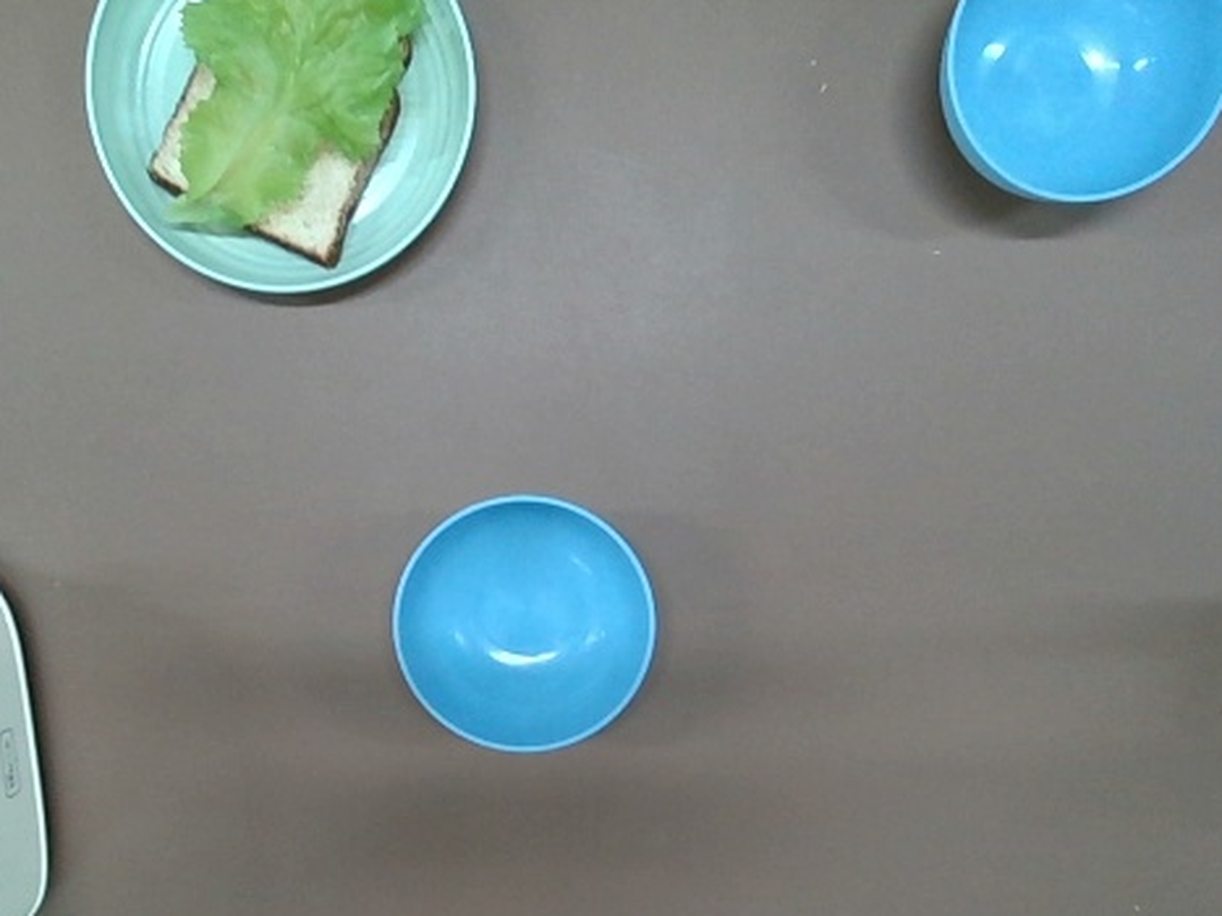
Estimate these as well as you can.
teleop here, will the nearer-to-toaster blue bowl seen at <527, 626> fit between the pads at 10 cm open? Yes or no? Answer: No
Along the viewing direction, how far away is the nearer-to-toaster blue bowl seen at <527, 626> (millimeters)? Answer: I'd estimate 560 mm.
